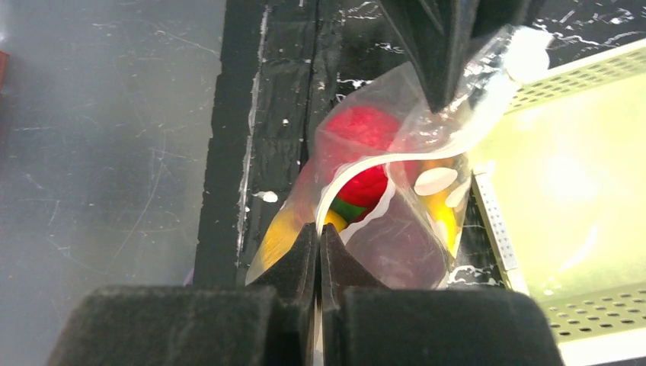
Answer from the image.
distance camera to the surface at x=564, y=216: 32.4 cm
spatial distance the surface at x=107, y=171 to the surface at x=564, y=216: 53.6 cm
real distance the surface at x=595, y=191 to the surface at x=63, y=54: 67.9 cm
